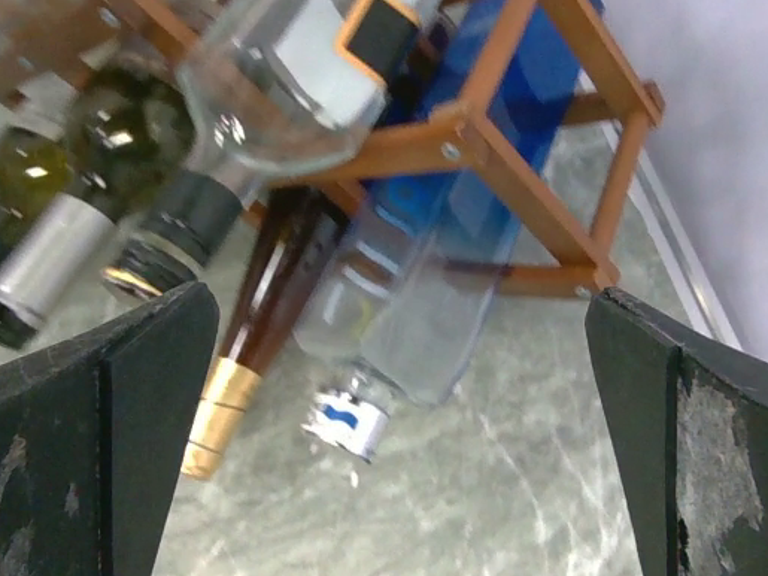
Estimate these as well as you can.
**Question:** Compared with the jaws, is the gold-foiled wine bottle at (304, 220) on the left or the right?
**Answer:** left

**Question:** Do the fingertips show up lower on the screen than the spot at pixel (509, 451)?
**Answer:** no

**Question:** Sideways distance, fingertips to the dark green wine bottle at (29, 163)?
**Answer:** left: 22.3 cm

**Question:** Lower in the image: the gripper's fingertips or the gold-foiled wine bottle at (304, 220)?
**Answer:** the gripper's fingertips

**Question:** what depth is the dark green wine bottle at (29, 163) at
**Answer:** 36.9 cm

